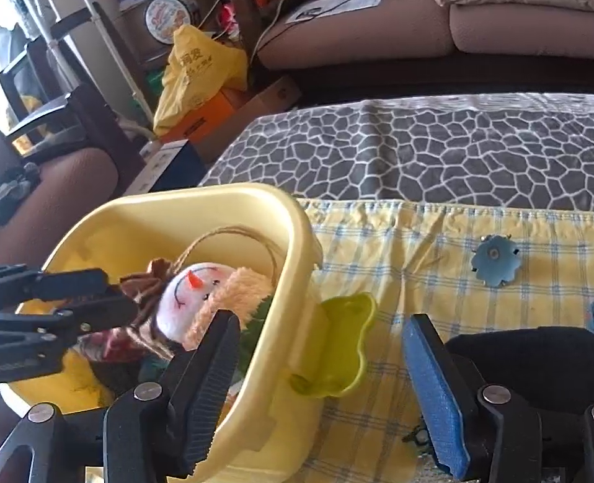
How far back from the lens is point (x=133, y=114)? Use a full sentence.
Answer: Along the camera's viewing axis, point (x=133, y=114) is 141.2 cm out.
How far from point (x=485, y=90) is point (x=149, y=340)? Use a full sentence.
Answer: The direct distance between point (x=149, y=340) and point (x=485, y=90) works out to 103.6 cm.
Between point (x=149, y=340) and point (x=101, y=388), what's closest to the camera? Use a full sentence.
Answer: Between point (x=149, y=340) and point (x=101, y=388), the one that comes first in depth is point (x=149, y=340).
